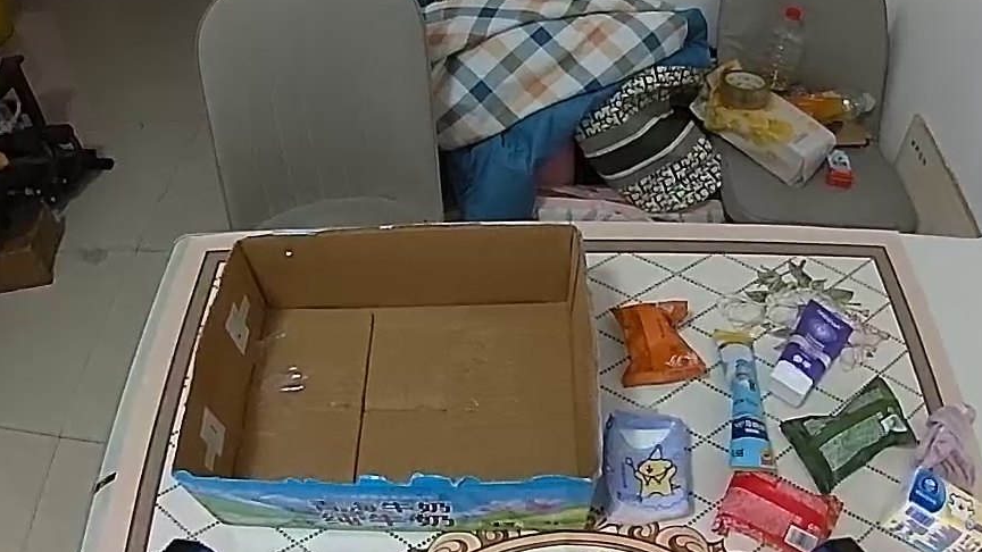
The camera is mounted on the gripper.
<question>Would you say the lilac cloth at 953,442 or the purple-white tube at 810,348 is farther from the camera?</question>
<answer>That would be the purple-white tube.</answer>
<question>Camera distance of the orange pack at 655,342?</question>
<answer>Its depth is about 64.9 cm.</answer>
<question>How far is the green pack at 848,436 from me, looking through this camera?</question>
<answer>The green pack at 848,436 sits about 59.9 cm away.</answer>
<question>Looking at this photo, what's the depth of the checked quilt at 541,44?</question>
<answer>Approximately 114.3 cm.</answer>
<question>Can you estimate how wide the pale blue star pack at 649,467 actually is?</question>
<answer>Close to 7.6 cm.</answer>
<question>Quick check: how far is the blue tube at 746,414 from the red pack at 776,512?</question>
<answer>My estimate is 9.7 cm.</answer>
